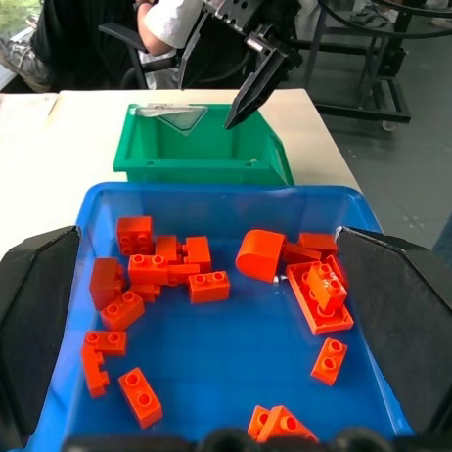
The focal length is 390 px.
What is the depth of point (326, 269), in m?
0.292
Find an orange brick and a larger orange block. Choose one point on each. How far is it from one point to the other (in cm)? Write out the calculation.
Orange brick: pixel (330, 360), depth: about 25.6 cm
Larger orange block: pixel (141, 397), depth: about 23.5 cm
Difference across the image: about 12.4 cm
Depth difference = 25.6 - 23.5 = 2.1 cm
Straight-line distance = sqrt(difference across the image^2 + depth difference^2) = sqrt(12.4^2 + 2.1^2) = 12.6 cm
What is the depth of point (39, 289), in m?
0.073
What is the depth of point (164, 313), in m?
0.300
